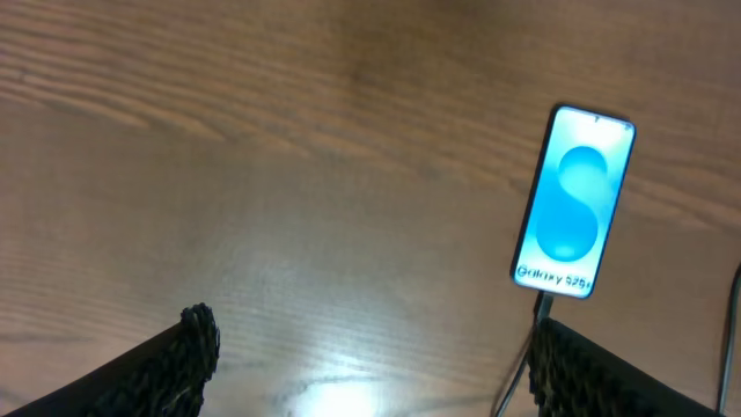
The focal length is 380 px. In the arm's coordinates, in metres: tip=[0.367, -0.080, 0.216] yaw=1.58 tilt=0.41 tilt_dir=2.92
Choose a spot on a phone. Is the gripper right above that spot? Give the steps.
Phone: pixel (591, 137)
Where the gripper would land: (345, 233)
Gap right in the picture ≈ 0.205 m
Gap up in the picture ≈ 0.084 m
Picture right, in the arm's axes = (cos(yaw), sin(yaw)) = (cos(1.58), sin(1.58)) = (-0.009, 1.000)
Picture up, in the arm's axes = (-sin(yaw), cos(yaw)) = (-1.000, -0.009)
Move = gap right × picture right + gap up × picture up = 0.205 × (-0.009, 1.000) + 0.084 × (-1.000, -0.009) = (-0.086, 0.204) m
Goal = tip + move = (0.367, -0.080) + (-0.086, 0.204) = (0.281, 0.124) m
Distance to move = √((-0.086)² + 0.204²) = 0.221 m
Lined up (within 0.02 m)? 0.221 ≥ 0.02, so no
